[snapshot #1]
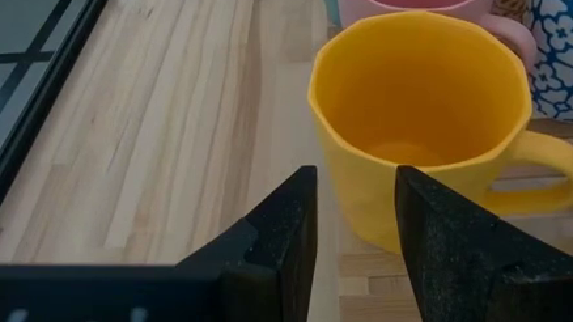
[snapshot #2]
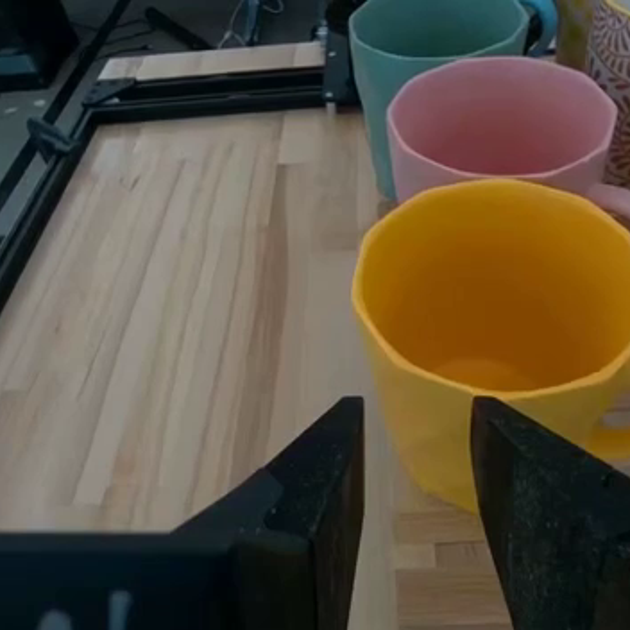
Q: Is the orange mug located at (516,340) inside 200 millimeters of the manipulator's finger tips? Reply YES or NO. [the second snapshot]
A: YES
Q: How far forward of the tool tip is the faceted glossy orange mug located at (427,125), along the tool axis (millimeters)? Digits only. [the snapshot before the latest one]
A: 124
